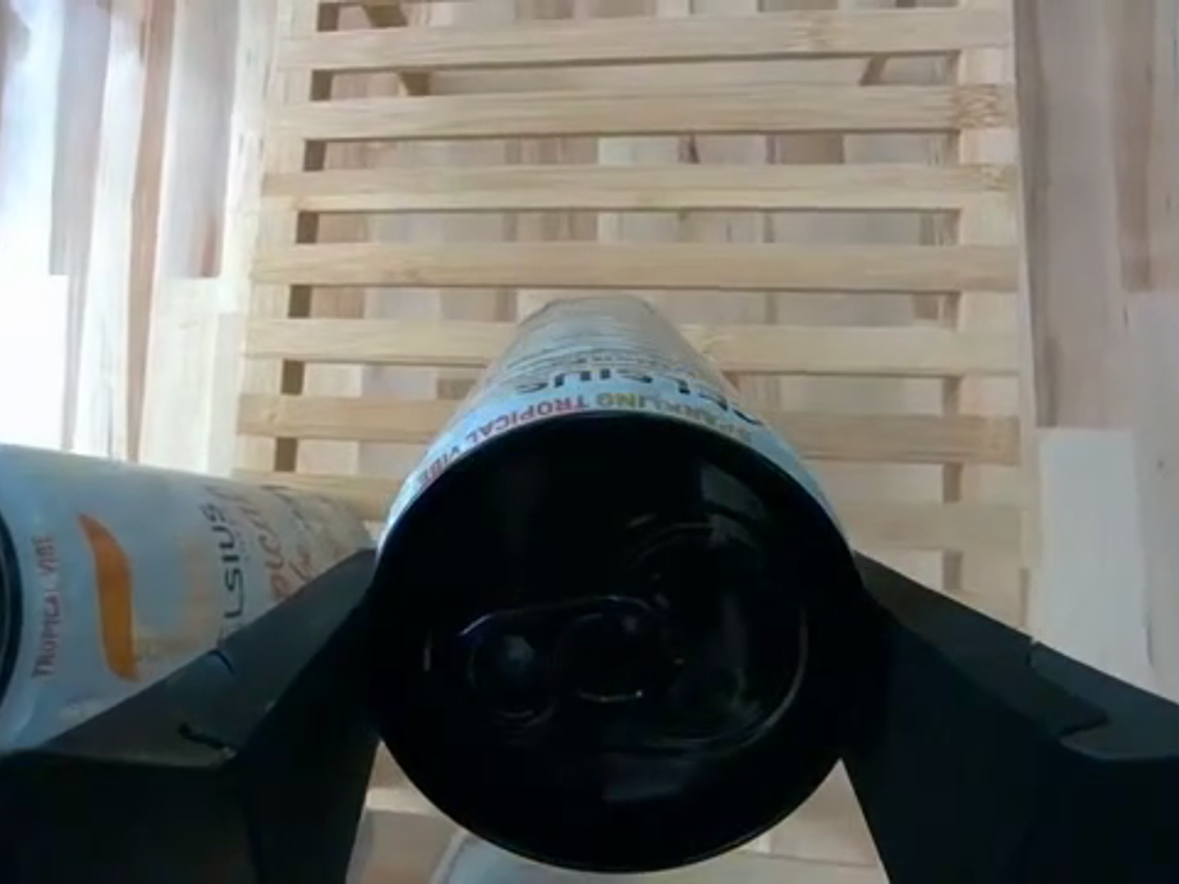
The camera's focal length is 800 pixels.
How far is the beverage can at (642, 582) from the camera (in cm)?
9.1
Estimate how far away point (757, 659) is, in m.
0.09
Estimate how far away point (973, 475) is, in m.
0.24
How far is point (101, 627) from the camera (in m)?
0.13
